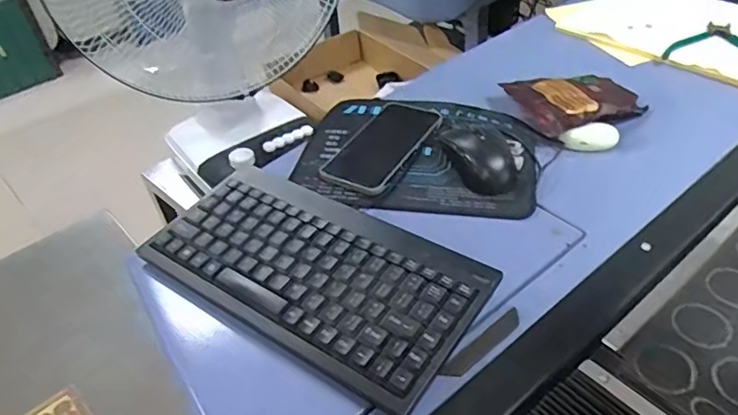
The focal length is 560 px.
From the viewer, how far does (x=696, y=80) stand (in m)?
0.71

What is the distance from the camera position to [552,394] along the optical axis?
0.39 metres

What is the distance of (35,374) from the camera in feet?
2.89

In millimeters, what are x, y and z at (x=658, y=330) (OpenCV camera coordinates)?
(222, 95, 431)

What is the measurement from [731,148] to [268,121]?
2.602ft

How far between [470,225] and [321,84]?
0.93 m

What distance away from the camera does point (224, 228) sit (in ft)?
1.71

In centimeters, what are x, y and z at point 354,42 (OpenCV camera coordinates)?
(-3.6, -42.0, 142.6)

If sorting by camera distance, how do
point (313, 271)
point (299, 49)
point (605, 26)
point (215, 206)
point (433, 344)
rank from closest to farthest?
point (433, 344)
point (313, 271)
point (215, 206)
point (605, 26)
point (299, 49)

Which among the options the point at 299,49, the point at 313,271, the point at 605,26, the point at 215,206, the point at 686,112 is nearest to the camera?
the point at 313,271

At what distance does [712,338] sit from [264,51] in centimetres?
86.2

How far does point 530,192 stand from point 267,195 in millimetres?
260

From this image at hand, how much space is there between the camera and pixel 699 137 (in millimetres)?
629

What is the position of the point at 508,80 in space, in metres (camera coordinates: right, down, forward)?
(0.185, -0.169, 0.744)

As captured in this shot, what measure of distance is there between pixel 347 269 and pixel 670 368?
25.3 cm

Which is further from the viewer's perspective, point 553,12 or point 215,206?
point 553,12

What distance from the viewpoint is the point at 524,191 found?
560 millimetres

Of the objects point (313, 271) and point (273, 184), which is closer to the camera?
point (313, 271)

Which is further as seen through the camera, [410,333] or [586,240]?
[586,240]

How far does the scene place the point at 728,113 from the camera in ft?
2.15

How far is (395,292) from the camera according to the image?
1.468ft

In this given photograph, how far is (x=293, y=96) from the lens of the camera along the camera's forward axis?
1.29m

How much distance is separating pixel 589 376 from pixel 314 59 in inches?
45.21
